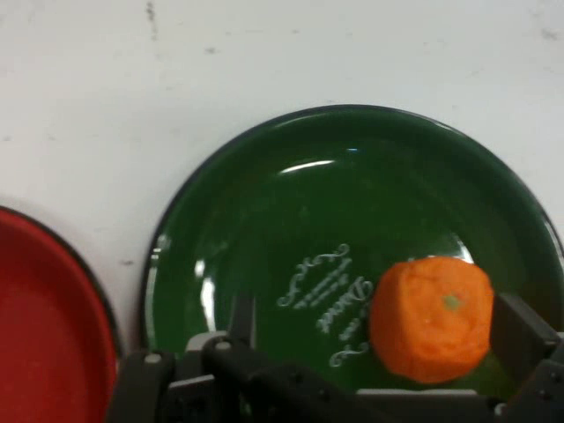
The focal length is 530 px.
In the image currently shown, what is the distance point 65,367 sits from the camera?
29.0cm

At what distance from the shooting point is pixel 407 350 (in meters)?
0.250

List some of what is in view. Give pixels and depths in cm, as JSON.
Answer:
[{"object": "green plate", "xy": [352, 195], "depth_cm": 32.5}, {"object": "orange fruit", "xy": [432, 319], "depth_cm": 25.0}]

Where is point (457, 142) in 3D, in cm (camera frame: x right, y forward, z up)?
(10.1, 31.0, 4.0)

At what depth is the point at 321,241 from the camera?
0.315 meters

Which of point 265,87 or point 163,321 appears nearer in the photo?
point 163,321

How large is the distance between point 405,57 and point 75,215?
24.2 cm

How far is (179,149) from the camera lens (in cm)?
34.8

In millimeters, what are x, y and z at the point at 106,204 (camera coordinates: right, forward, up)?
(-110, 334, 4)

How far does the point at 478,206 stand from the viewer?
1.020 feet

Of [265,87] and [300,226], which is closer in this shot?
[300,226]

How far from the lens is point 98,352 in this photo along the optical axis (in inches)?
10.70

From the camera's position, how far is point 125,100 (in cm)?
36.5

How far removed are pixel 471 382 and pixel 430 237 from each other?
3.22 inches

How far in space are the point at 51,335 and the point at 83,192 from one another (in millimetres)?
90

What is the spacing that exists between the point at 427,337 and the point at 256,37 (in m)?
0.243

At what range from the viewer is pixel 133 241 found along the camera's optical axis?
1.062 ft

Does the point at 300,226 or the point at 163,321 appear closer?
the point at 163,321
